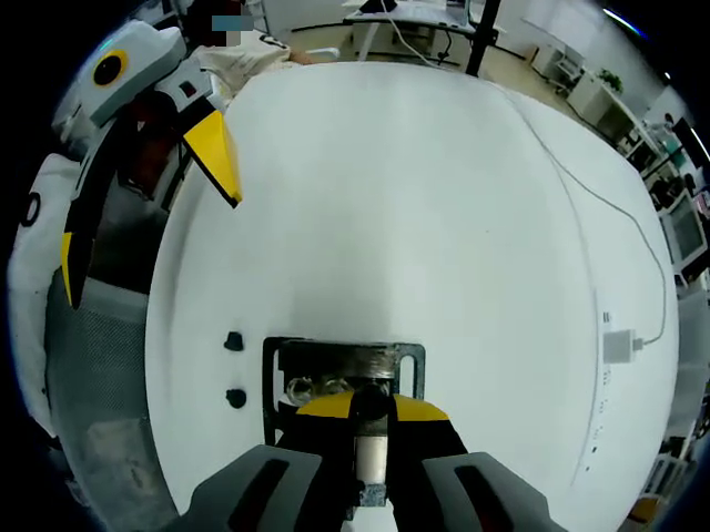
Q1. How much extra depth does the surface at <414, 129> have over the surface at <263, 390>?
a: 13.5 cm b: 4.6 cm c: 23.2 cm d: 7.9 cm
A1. d

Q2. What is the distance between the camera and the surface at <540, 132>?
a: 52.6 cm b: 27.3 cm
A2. b

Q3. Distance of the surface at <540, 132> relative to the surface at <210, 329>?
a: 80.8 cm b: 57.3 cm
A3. b

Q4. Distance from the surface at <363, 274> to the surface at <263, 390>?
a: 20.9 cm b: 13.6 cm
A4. b

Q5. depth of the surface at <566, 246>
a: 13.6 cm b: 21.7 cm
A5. b

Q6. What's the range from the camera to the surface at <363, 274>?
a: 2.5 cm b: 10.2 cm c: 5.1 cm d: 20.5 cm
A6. d

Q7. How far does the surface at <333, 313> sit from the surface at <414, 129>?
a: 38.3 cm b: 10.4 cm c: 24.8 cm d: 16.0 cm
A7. c

